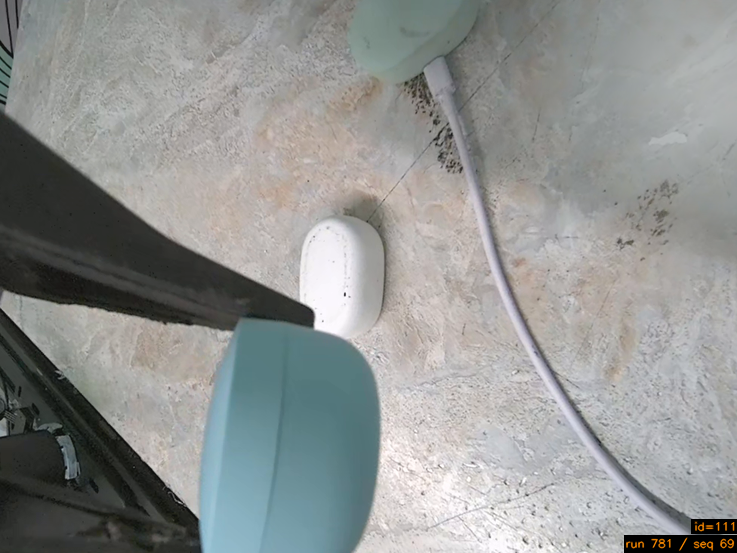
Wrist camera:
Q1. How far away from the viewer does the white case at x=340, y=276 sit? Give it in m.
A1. It's roughly 0.249 m from the lens.

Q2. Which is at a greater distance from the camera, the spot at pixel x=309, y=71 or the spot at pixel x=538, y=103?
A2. The spot at pixel x=309, y=71 is further.

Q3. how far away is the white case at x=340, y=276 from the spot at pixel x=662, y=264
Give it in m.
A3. Around 0.128 m.

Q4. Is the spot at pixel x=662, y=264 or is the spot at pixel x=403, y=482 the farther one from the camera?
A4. I'd go with the spot at pixel x=403, y=482.

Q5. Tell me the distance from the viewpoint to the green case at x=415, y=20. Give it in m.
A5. About 0.241 m.

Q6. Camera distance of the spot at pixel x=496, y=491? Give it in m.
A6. It's about 0.236 m away.

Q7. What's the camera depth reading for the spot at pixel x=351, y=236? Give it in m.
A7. 0.251 m or so.

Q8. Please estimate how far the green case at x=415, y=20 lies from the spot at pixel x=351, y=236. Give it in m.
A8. It's about 0.093 m.

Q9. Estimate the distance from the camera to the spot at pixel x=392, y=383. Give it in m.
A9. Estimated at 0.264 m.

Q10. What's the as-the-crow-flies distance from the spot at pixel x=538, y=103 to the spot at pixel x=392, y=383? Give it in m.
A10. My estimate is 0.136 m.

